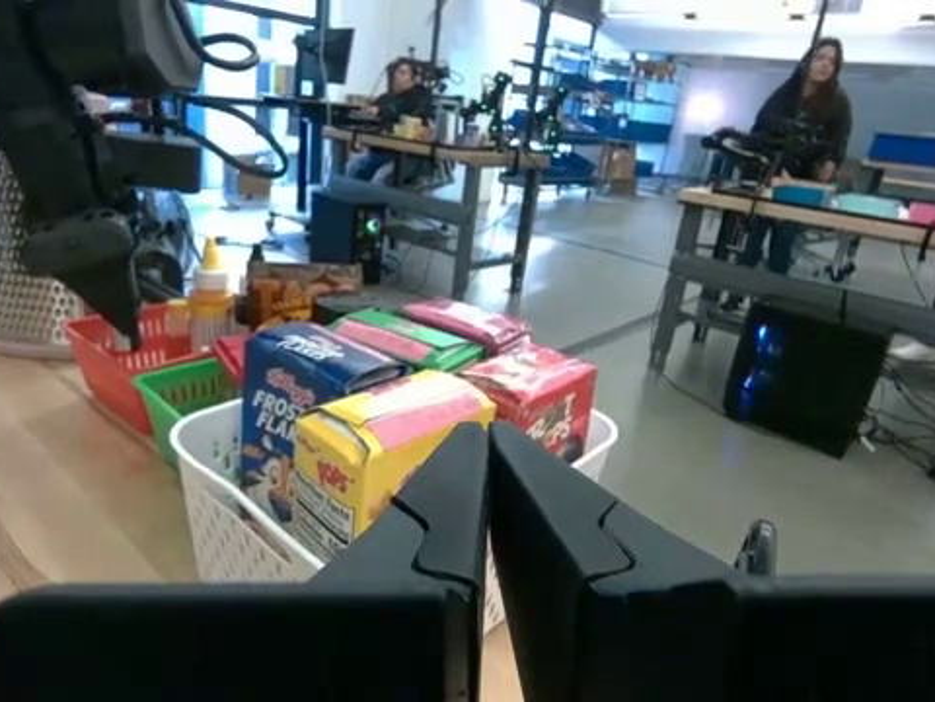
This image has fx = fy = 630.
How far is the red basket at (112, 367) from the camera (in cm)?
47.1
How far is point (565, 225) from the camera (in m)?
4.13
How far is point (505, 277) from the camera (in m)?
3.04
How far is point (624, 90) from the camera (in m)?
3.82
